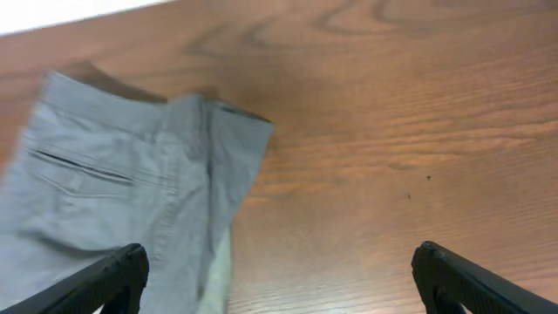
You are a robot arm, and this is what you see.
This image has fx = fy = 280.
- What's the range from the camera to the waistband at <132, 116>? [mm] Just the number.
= 343
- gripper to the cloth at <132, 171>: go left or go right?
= left
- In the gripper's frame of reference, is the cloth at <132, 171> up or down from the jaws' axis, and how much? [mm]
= 77 down
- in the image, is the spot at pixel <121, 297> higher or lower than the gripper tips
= lower
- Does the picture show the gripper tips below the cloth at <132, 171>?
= yes
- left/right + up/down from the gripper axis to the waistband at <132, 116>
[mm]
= 180 to the left and 34 down
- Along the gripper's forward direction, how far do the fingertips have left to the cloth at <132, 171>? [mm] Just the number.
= 200
